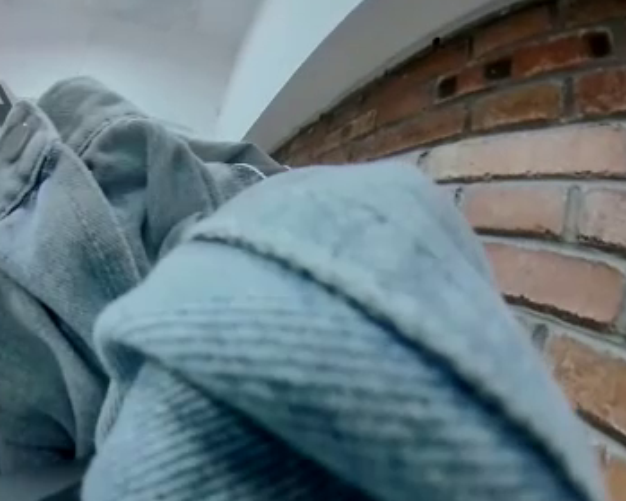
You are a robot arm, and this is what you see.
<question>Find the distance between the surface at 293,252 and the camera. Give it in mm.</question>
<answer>Approximately 68 millimeters</answer>
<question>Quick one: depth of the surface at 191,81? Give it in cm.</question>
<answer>Approximately 234.1 centimeters</answer>
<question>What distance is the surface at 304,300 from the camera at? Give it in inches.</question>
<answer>Approximately 2.4 inches</answer>
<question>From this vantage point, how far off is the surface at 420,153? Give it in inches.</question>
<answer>Approximately 14.6 inches</answer>
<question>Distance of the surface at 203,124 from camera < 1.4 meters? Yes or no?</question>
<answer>No</answer>
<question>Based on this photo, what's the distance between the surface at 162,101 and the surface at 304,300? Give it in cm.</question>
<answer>Approximately 294.2 centimeters</answer>
